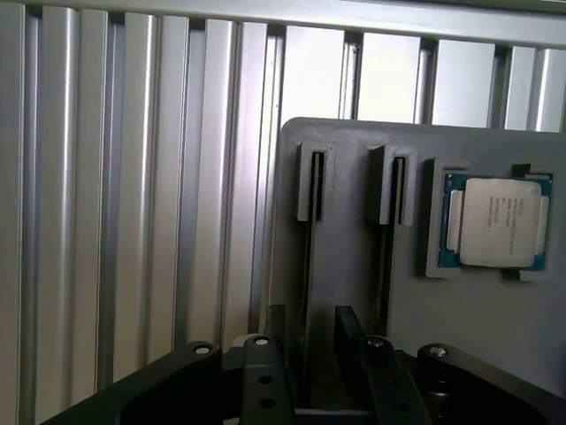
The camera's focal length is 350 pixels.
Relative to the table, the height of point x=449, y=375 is 0.09 m.
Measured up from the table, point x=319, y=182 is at 0.03 m.
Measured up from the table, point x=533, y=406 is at 0.11 m.
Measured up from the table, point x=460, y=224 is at 0.02 m.
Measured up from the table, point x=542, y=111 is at 0.00 m.
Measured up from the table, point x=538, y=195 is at 0.02 m.
